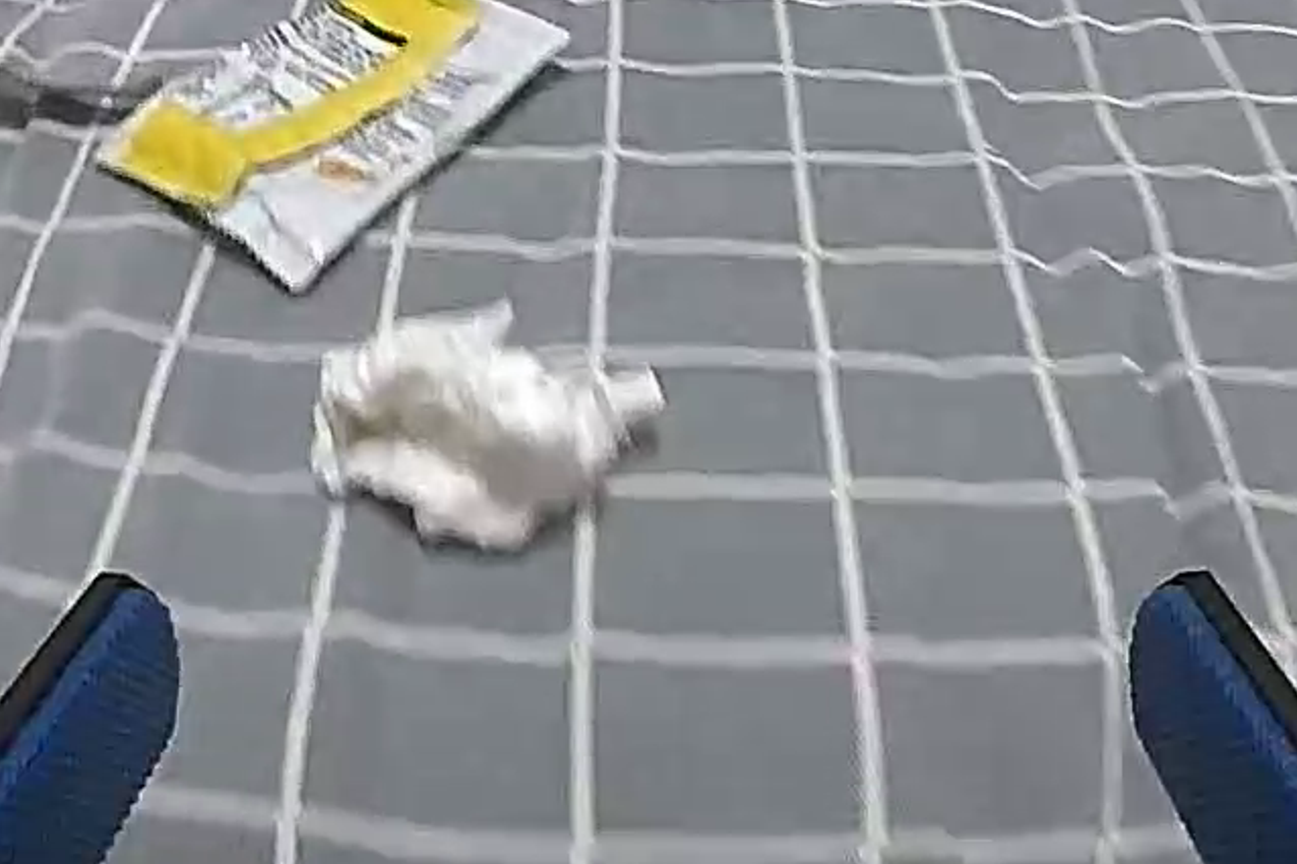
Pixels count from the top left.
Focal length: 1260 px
Which side edge, left or right, would the white tissue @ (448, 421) leave the frame through if it took the longest horizontal path out?
=> Right.
Is the white tissue lost if only the right half of the frame is kept?
=> Yes.
